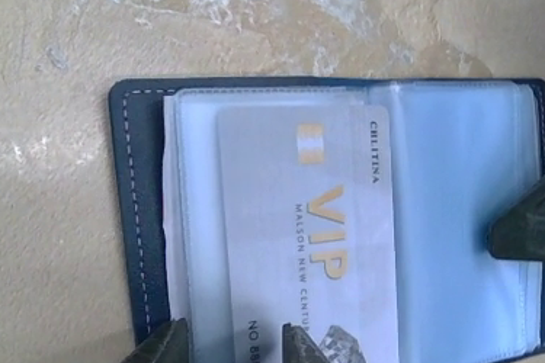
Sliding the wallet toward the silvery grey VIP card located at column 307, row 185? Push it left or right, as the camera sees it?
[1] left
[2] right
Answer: [1]
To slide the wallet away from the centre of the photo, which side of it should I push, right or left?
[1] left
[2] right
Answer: [1]
